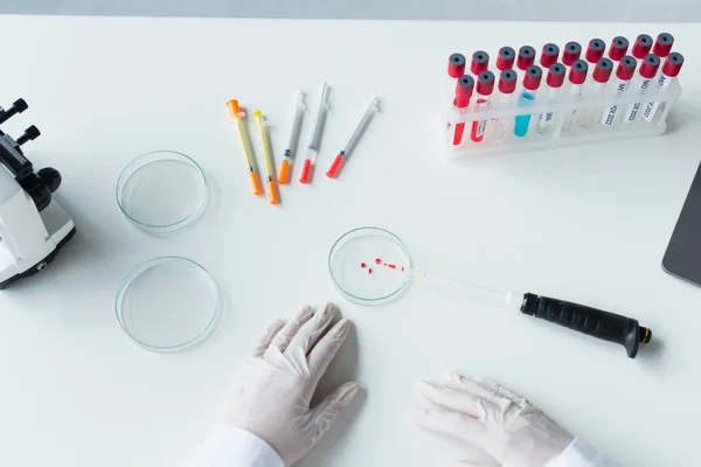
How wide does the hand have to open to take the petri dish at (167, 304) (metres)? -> About 0.107 metres
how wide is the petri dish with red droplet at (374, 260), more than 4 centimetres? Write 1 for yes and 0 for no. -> 1
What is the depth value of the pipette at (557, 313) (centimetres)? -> About 106.3 centimetres
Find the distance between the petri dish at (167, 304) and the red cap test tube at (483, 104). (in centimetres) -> About 39.0 centimetres
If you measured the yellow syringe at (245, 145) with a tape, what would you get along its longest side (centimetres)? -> About 11.0 centimetres
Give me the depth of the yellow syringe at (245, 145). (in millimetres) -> About 1175 millimetres
